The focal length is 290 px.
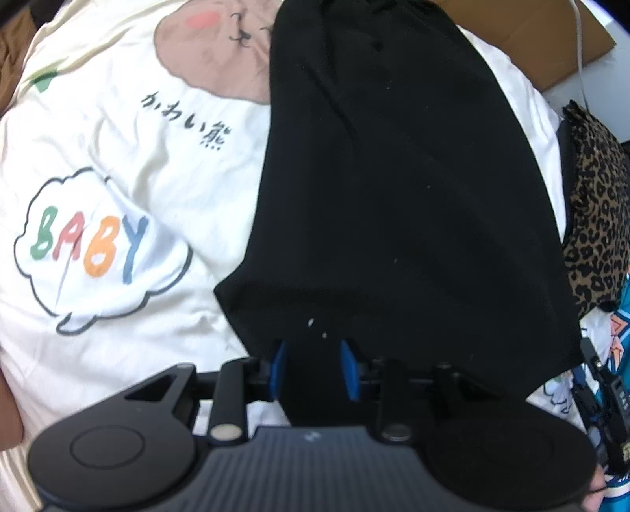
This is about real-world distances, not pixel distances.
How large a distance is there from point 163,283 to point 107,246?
7.0cm

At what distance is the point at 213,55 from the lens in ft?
0.622

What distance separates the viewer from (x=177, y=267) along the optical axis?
181 mm

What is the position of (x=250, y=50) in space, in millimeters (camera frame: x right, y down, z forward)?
(-57, -189, 188)

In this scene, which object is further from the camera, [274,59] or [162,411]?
[274,59]

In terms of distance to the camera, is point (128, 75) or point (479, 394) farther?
point (128, 75)

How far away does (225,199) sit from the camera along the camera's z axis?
18.3 centimetres

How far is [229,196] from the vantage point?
0.184 m

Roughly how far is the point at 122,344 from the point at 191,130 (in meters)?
0.174

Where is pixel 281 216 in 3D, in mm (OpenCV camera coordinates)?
(-24, -36, 184)

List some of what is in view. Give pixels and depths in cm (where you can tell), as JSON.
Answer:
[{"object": "bed sheet", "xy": [118, 307], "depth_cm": 18.5}, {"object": "black trousers", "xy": [393, 189]}]

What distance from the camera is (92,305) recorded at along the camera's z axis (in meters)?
0.188

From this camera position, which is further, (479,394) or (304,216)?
(304,216)

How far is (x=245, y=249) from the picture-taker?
7.24 inches

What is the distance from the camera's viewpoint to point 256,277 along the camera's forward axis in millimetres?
181

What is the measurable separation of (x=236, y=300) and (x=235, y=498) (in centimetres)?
14.9

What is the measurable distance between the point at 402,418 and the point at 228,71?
25.5 centimetres

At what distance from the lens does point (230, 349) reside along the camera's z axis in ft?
0.583
